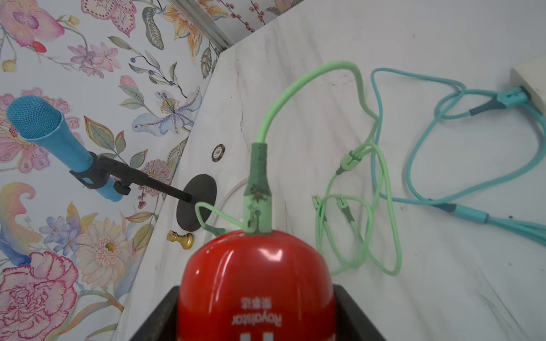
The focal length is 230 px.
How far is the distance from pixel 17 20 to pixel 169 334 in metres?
0.66

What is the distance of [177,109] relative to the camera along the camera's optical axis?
660mm

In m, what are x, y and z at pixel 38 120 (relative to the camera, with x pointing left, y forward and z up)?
(0.277, 0.259, 0.055)

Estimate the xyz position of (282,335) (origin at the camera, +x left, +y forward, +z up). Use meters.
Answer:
(-0.002, 0.066, -0.043)

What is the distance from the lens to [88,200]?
1.595ft

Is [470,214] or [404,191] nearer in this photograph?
[470,214]

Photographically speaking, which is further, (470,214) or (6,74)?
(6,74)

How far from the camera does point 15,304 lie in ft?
1.31

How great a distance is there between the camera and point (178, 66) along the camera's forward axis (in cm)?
67.0

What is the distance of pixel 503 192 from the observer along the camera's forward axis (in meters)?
0.21

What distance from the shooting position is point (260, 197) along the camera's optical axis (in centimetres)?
8.0

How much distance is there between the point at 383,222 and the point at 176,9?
76.7cm

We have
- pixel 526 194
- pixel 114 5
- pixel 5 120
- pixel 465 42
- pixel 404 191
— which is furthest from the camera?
pixel 114 5

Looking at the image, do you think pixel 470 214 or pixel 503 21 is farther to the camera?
pixel 503 21

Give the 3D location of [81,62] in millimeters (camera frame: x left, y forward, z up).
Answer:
(427, 492, 225)

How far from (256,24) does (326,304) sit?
786mm

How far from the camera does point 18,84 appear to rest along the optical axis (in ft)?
1.36

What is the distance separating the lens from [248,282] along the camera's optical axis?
0.07 m

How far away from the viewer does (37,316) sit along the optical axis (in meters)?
0.42

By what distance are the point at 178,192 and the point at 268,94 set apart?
0.839ft

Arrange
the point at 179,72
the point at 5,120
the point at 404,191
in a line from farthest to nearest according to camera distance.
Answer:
the point at 179,72 > the point at 5,120 > the point at 404,191

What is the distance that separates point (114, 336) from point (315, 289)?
0.60 m

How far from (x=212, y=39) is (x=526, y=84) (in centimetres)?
76.7
